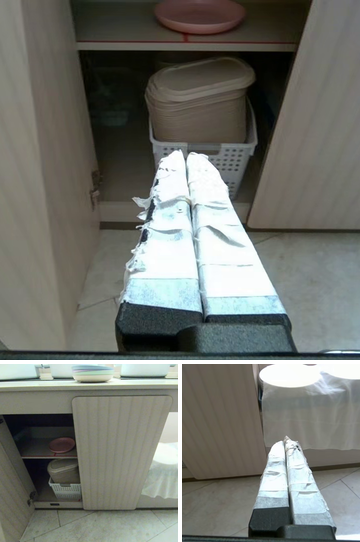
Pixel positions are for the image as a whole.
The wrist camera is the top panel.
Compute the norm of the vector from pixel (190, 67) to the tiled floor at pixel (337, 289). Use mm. Roughly 648 millimetres
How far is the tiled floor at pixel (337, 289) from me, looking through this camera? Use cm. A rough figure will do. Roughly 82 centimetres
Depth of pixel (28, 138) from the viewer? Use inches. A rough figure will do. Roughly 17 inches
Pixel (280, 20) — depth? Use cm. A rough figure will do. Roughly 74 centimetres
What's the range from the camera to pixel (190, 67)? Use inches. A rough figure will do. Roughly 30 inches
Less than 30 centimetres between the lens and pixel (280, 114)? Nope
